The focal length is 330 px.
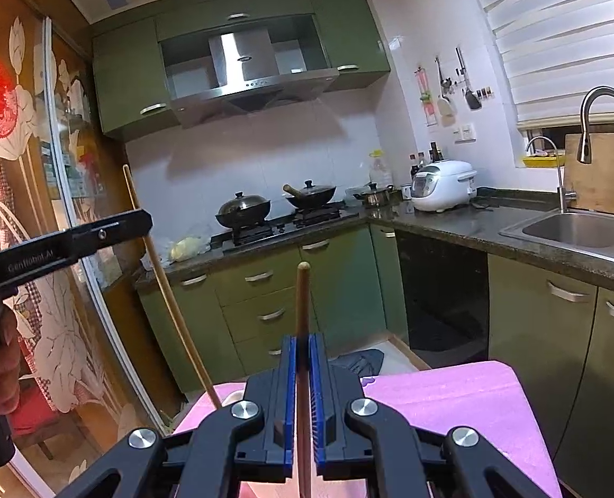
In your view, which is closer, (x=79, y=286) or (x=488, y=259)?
(x=488, y=259)

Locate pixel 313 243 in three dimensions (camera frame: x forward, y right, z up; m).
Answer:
(1.673, 0.031, 0.029)

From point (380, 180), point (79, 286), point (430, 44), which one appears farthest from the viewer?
point (380, 180)

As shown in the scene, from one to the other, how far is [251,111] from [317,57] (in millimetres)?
552

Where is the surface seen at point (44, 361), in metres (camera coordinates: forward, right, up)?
(0.626, -0.704, -0.291)

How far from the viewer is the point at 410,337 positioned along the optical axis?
1.59 metres

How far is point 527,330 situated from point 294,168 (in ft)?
5.70

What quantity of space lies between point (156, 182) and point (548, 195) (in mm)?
2178

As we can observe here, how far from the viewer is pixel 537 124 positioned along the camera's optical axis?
109.4 cm

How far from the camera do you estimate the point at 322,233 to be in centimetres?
167.7

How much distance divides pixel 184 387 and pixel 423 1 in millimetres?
2588

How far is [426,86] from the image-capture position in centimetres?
166.1

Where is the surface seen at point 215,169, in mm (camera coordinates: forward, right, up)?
(2017, -587, 521)

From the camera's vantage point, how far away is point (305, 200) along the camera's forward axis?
1.85m

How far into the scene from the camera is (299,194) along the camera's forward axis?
68.33 inches

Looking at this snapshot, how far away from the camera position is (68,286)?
89.2 cm

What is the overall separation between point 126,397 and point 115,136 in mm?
1440

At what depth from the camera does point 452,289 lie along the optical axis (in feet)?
3.70

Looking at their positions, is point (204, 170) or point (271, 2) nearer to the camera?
point (271, 2)

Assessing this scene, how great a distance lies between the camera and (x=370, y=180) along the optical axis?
89.53 inches

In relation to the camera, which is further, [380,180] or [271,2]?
[380,180]

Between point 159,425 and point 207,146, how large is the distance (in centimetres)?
165.9

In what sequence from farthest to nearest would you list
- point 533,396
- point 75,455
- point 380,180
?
point 380,180, point 533,396, point 75,455
